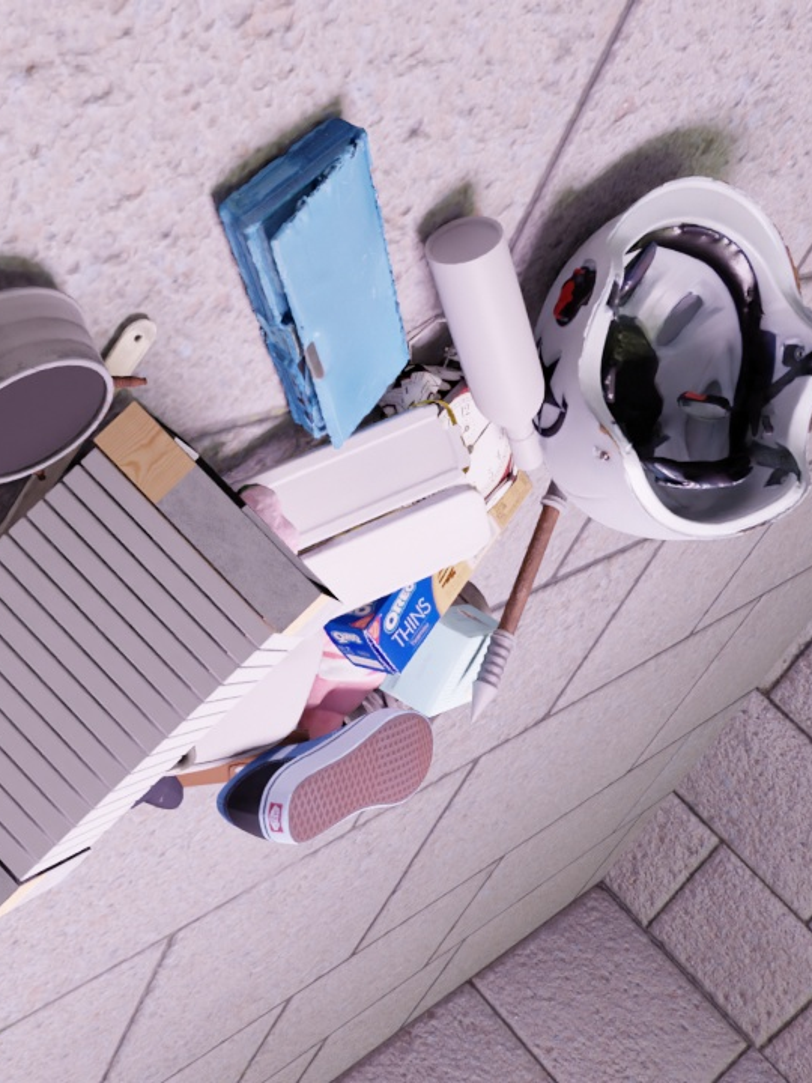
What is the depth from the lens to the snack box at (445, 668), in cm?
118.4
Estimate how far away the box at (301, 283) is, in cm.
82.4
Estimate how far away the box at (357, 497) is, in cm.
94.4
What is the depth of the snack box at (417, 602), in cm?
107.9
